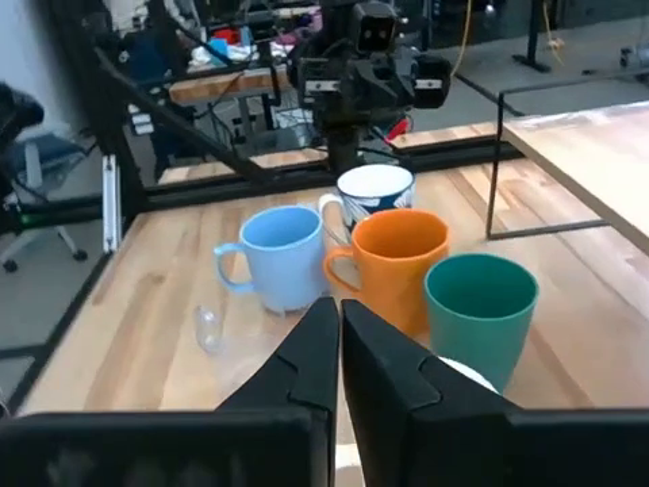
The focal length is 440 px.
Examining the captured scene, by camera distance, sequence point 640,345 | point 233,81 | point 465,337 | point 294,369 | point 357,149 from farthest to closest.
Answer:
point 233,81, point 357,149, point 640,345, point 465,337, point 294,369

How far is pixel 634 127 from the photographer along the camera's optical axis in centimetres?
42.1

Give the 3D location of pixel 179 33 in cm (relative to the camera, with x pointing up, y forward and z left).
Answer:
(96.7, 199.2, 66.9)

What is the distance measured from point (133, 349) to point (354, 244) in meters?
0.263

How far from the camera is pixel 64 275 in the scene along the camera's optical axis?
2.199 metres

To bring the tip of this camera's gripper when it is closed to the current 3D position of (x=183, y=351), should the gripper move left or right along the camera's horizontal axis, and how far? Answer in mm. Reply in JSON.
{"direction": "left", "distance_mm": 152}

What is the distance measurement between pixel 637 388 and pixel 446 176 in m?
0.423

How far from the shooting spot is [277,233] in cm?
49.1

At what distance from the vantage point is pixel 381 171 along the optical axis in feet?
1.659

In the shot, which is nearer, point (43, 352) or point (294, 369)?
point (294, 369)

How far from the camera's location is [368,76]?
1.610 ft

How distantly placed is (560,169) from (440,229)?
0.360ft

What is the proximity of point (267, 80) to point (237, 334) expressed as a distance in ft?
4.613

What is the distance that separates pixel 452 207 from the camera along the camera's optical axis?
630mm

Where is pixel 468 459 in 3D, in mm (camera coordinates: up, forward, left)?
(-23, 47, -15)

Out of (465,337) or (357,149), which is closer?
(465,337)

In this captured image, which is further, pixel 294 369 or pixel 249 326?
pixel 249 326

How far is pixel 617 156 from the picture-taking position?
37.6 cm

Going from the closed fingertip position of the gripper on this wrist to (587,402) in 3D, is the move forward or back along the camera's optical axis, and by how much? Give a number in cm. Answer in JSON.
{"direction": "forward", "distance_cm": 24.2}

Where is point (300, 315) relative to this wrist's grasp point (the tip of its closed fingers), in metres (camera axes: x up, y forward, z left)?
(-0.059, 0.365, 0.032)

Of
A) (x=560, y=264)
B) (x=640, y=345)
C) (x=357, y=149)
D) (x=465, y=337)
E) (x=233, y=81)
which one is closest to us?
(x=465, y=337)

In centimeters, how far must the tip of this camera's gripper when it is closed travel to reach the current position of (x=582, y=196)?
30.7

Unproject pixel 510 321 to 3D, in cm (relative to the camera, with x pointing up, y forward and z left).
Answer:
(-5.2, 29.8, -12.3)

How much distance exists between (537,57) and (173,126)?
15.943ft

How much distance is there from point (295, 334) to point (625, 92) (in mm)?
4240

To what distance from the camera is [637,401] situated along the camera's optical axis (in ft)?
1.144

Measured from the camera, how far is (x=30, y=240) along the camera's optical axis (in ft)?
8.391
